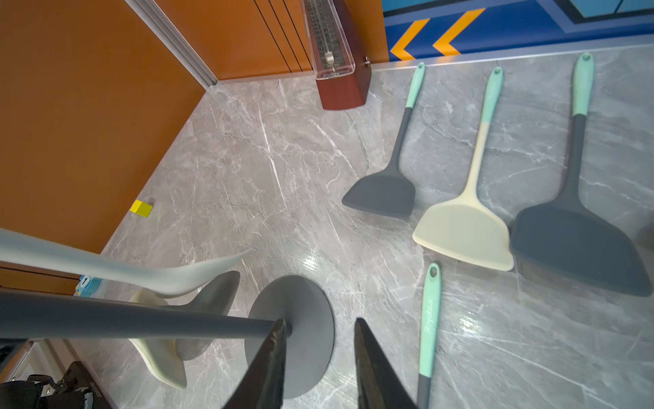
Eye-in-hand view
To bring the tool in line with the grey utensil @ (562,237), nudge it right.
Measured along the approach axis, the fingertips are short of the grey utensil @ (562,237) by 13.1 cm.
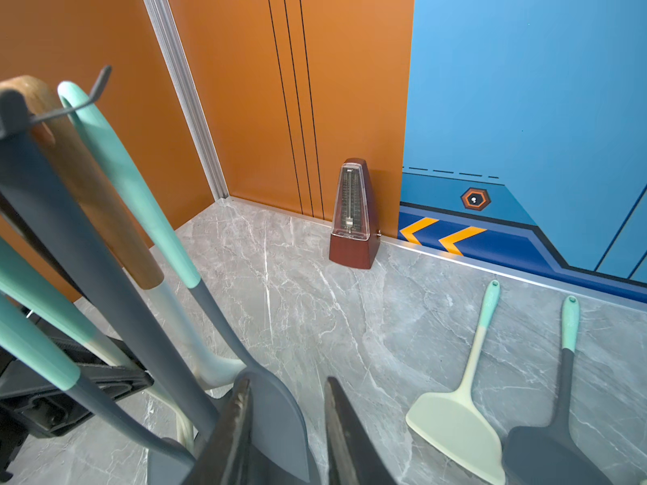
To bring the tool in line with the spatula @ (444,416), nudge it right.
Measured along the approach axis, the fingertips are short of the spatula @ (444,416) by 14.6 cm.
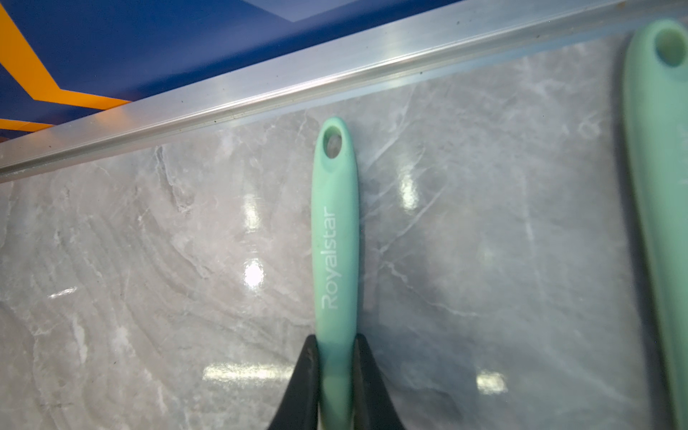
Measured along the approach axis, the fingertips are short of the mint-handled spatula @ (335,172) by 2.9 cm.
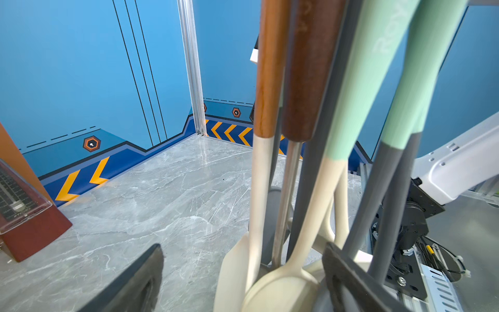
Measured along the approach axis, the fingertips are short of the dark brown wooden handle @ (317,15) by 1.8 cm.
